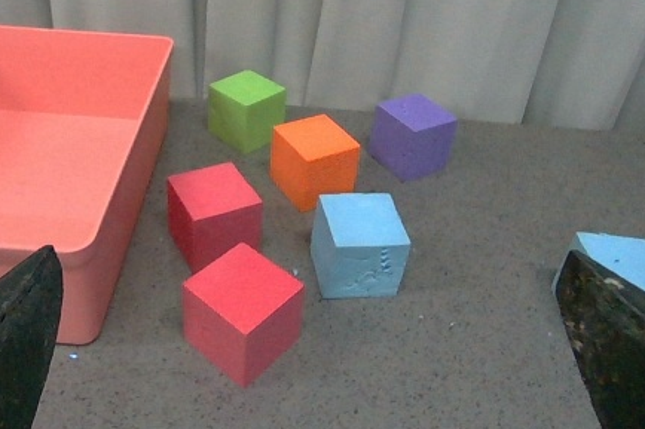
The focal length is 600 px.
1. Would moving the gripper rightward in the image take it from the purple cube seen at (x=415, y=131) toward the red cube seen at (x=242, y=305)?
no
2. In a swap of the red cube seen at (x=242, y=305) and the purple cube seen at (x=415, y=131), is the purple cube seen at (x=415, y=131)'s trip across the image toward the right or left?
left
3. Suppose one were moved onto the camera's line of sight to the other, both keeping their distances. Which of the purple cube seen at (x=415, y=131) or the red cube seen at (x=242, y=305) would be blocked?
the purple cube
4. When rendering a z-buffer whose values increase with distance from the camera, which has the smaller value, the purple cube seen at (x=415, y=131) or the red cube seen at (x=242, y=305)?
the red cube
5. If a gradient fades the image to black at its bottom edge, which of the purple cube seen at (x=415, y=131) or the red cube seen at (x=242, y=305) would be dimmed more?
the red cube
